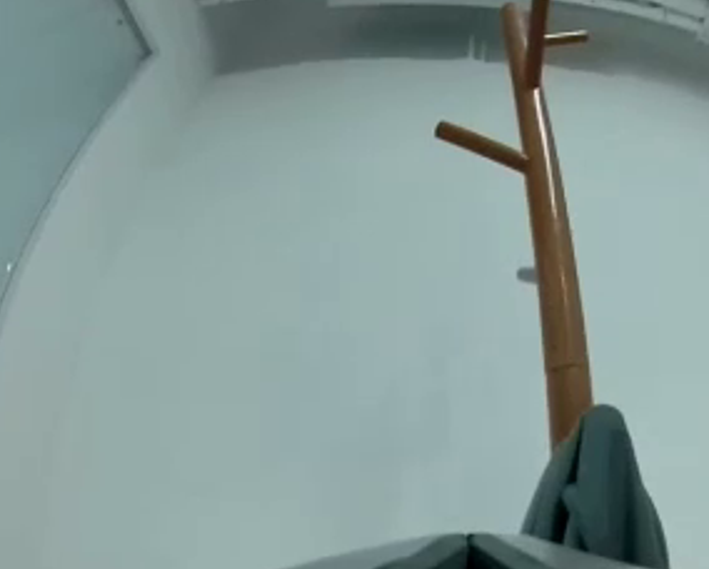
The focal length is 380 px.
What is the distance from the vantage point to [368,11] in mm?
1554

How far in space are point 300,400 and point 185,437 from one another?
0.940 feet

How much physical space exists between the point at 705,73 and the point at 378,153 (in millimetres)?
1445

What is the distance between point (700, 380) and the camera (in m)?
0.61

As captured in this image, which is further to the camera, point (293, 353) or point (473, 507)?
point (293, 353)

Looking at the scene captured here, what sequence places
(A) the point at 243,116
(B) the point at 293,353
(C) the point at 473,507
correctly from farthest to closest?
1. (A) the point at 243,116
2. (B) the point at 293,353
3. (C) the point at 473,507

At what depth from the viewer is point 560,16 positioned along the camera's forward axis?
1292 mm

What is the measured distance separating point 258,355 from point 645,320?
92.0 centimetres

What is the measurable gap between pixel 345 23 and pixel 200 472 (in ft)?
5.60

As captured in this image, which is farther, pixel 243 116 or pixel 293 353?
pixel 243 116

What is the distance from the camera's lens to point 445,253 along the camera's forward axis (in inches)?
35.47

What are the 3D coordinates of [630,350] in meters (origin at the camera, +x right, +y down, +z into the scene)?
(0.618, 0.134, 0.692)

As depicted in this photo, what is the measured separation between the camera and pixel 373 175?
106.4 cm

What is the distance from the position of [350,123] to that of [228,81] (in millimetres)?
628

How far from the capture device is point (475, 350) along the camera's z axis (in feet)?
2.52

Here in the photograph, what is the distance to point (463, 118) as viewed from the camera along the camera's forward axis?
1123 mm

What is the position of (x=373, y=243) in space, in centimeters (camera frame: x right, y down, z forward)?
(4.5, -10.3, 95.4)

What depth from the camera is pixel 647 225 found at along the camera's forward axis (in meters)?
0.83

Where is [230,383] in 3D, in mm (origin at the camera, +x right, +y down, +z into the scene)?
(-286, 215, 853)

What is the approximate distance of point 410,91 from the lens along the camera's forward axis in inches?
48.31

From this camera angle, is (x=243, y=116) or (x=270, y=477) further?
(x=243, y=116)

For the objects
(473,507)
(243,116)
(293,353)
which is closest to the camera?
(473,507)

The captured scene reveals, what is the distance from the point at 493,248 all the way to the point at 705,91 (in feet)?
4.13
